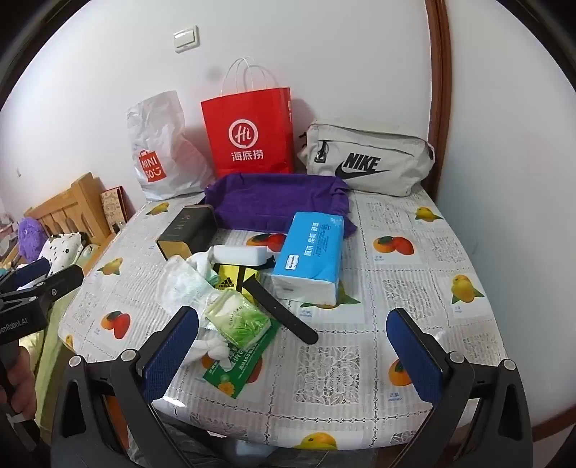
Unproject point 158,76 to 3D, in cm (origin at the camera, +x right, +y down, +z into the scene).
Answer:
(-46.8, -58.5, 49.4)

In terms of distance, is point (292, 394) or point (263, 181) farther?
point (263, 181)

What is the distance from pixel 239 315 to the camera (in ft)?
0.889

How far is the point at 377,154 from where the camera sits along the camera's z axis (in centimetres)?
50.6

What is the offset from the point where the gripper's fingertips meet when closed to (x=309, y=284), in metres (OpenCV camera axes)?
(0.021, 0.016, 0.164)

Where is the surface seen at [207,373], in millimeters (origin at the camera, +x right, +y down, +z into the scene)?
(-112, 168, 238)

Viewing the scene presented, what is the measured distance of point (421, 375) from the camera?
6.5 cm

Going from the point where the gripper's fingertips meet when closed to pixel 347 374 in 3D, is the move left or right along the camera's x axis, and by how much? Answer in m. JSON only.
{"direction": "right", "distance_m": 0.065}

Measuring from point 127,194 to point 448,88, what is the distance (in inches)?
52.40

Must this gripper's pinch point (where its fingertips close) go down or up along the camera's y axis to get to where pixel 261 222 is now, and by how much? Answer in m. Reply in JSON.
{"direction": "up", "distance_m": 0.081}

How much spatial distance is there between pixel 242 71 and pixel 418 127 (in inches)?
23.67

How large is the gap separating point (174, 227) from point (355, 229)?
1.196 feet

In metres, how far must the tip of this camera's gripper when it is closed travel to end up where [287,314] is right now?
0.179

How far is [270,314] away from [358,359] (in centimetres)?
13.7

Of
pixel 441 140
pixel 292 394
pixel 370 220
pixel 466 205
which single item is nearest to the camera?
pixel 292 394

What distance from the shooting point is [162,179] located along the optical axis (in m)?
0.544

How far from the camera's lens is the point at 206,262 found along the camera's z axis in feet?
1.077

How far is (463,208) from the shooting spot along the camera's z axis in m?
0.522

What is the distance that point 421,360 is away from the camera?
6.8cm

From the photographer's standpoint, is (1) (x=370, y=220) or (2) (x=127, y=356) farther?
(1) (x=370, y=220)

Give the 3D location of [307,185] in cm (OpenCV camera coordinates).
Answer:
(3.9, -15.7, 57.7)

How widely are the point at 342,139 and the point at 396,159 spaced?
152mm

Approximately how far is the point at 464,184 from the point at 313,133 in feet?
1.576

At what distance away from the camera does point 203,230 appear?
0.411m

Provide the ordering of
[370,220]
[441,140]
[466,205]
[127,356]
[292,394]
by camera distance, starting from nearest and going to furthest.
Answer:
[127,356] < [292,394] < [370,220] < [466,205] < [441,140]

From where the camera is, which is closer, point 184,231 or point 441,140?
point 184,231

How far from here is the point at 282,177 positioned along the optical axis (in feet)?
1.933
